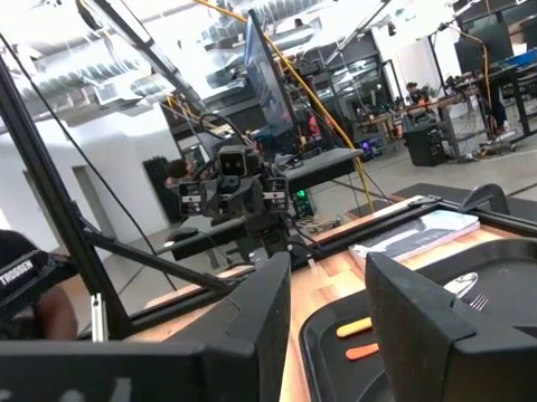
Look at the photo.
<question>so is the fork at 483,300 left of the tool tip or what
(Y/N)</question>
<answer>N</answer>
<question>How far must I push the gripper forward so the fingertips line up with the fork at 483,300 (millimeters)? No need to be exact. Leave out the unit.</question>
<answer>278</answer>
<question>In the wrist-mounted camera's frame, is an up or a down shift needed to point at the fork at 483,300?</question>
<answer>down</answer>
